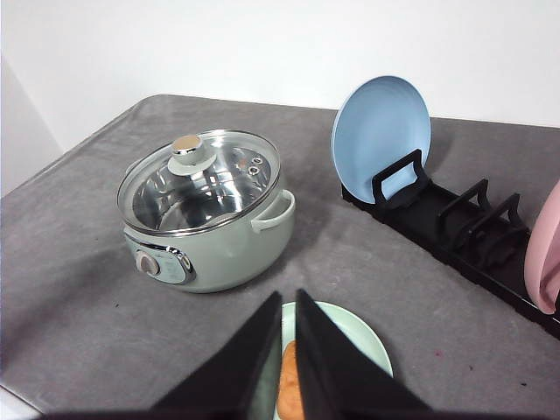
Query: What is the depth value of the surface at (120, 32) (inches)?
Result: 43.1 in.
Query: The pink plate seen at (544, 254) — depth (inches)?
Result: 15.2 in.
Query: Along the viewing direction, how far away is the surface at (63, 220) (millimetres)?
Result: 780 mm.
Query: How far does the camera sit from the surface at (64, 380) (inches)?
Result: 20.4 in.
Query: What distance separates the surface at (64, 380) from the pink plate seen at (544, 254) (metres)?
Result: 0.584 m.
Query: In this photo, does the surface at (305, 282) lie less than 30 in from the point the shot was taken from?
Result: Yes.
